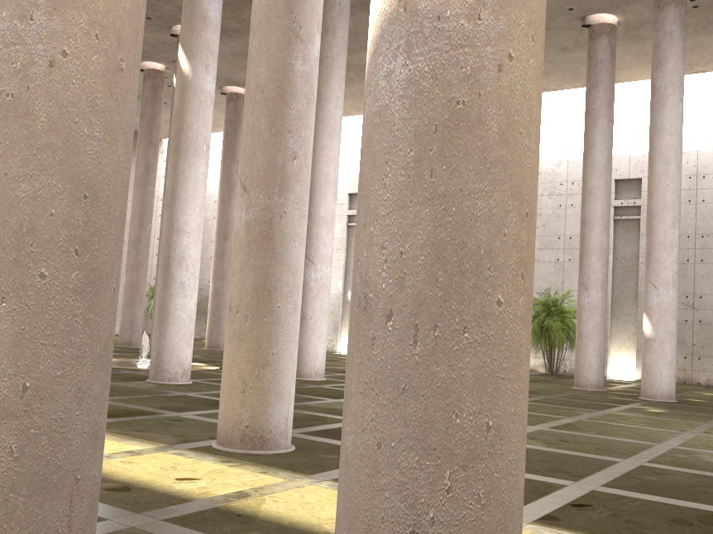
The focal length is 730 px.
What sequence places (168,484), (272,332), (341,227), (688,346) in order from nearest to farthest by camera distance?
(168,484)
(272,332)
(688,346)
(341,227)

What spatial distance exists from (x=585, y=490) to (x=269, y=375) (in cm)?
329

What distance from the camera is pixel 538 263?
28520 mm

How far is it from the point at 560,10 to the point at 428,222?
19.6m

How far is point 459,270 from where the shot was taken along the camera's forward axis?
113 inches

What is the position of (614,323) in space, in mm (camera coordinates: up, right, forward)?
(-2087, 9494, 26841)

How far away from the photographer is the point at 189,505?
538 centimetres

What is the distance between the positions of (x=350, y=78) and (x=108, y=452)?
22.2 metres

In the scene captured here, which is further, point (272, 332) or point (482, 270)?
point (272, 332)

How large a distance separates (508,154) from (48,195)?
2008 millimetres

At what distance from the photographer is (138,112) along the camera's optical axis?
34253mm

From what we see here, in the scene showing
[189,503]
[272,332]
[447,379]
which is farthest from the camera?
[272,332]

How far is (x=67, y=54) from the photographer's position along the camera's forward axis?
3.33 meters

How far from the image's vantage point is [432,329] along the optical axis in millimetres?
2850

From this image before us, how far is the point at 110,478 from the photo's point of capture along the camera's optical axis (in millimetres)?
6089

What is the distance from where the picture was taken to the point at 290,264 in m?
7.84

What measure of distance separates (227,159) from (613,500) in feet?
81.6

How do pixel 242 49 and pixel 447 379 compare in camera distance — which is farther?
pixel 242 49

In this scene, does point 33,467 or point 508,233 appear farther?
point 33,467

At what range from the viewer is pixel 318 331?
57.0ft

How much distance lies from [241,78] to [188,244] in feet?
50.8

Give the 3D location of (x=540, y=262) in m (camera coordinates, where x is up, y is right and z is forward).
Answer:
(0.18, 7.18, 28.47)

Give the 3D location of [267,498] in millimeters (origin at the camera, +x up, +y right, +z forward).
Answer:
(-1798, -690, 5741)
